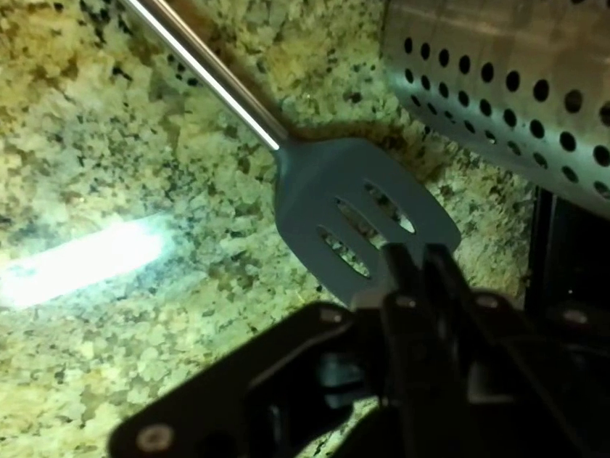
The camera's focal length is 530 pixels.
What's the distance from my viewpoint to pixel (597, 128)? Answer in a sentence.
It's 17.8 centimeters away.

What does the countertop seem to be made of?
It seems to be made of speckled granite or a similar stone.

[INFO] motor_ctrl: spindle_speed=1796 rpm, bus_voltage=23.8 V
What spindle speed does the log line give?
1796 rpm

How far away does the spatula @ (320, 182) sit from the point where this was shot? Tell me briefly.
Somewhere near 29.9 centimeters.

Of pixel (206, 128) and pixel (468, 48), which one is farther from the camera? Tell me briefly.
Looks like pixel (206, 128).

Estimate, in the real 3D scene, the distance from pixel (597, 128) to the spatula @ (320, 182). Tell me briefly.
~15.1 centimeters

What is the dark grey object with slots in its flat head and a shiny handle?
It is a slotted spatula.

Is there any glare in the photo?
Yes, there is a bright white patch of glare on the left side of the counter.

